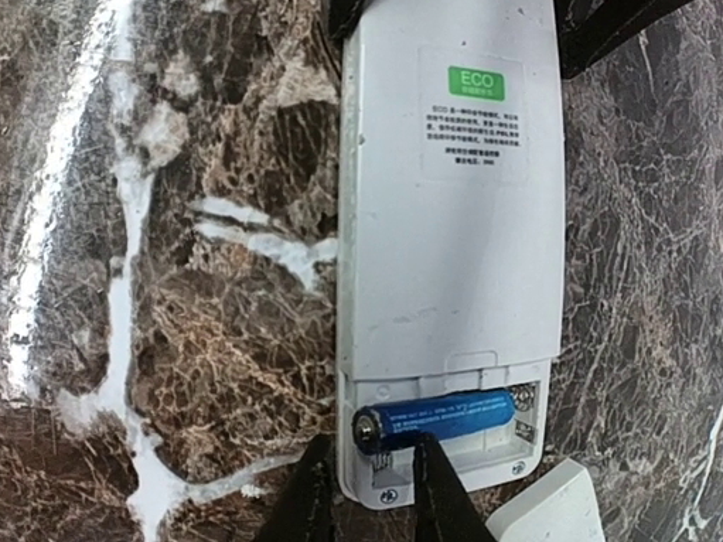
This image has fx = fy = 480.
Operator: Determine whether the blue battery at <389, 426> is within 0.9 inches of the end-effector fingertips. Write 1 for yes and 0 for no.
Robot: 1
